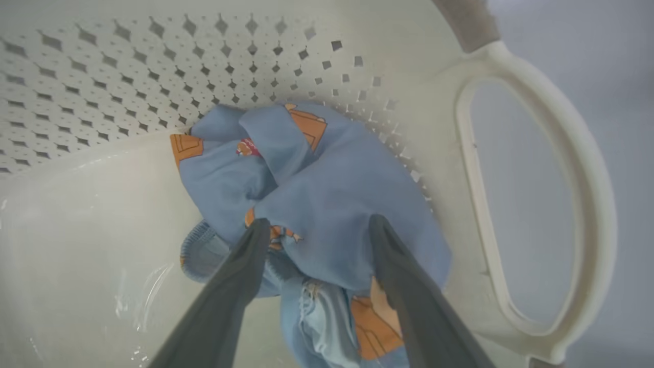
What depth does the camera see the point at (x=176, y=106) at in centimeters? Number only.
15.4

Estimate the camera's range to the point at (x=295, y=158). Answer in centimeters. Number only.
13.0

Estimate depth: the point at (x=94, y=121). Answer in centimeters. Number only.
14.2

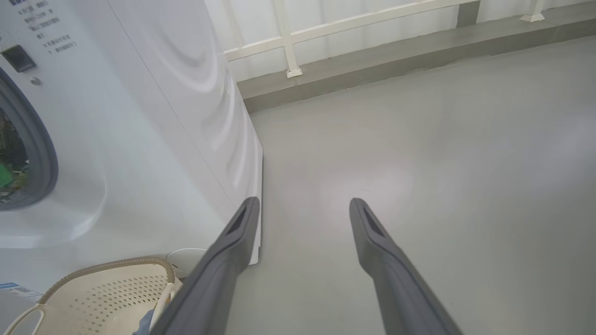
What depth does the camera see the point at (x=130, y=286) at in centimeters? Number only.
46.6

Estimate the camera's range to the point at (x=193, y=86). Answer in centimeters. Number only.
37.6

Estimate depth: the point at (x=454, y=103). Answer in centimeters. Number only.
78.5

